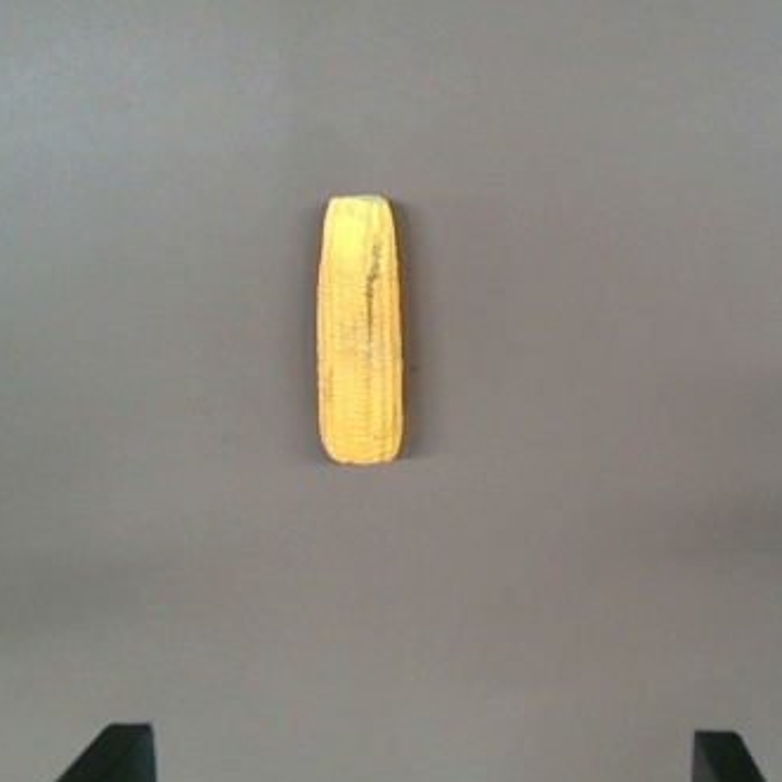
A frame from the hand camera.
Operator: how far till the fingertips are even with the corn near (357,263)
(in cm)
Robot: 36.0
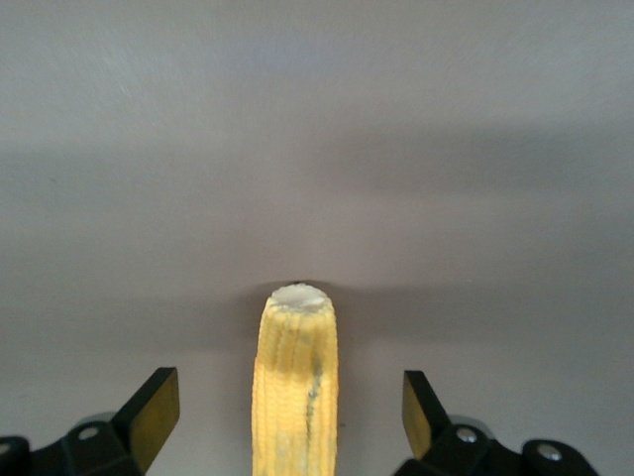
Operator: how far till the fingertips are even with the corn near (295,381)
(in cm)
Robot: 2.5
